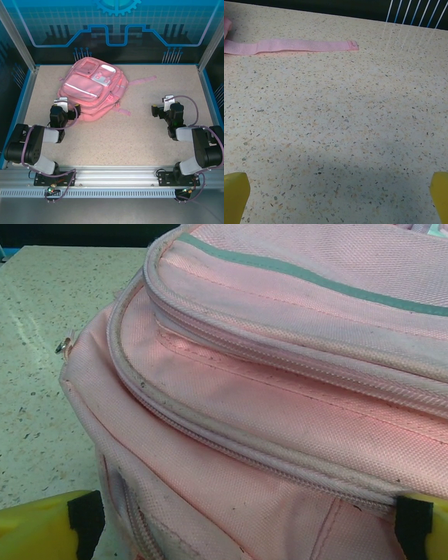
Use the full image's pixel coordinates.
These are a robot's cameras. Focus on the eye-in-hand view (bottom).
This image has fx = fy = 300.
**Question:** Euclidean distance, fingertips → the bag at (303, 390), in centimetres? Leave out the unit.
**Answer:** 4.3

